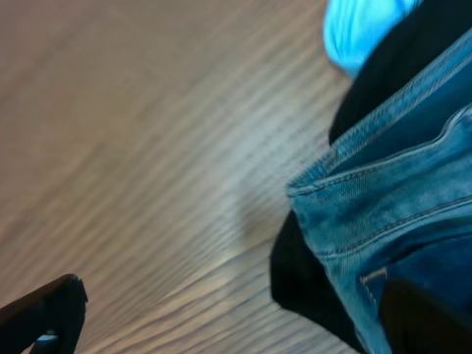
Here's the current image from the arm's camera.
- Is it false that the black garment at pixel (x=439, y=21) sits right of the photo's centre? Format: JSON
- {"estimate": "no"}
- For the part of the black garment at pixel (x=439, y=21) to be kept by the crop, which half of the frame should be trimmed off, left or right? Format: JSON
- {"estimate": "left"}
